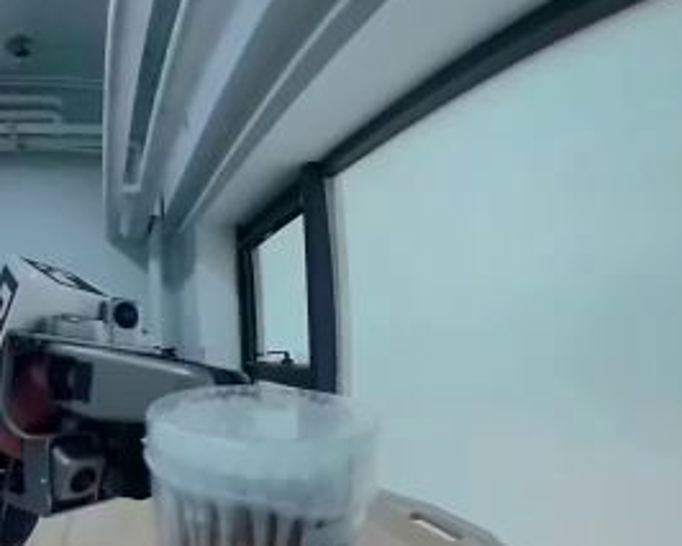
Give the depth of the surface at (447, 178) relative to the camera. Give it in centimetres. Just the number.
115.0
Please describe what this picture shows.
The picture shows a translucent ribbed vessel in the foreground beside a robotic gripper with mounted cameras, in a room with large dark-framed windows and pale pipes or ducts overhead.
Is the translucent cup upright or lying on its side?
The translucent cup is standing upright.
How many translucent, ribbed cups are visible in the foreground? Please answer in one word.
One
The surface at (539, 180) vs the container near (255, 534): is the first one nearer the camera?
no
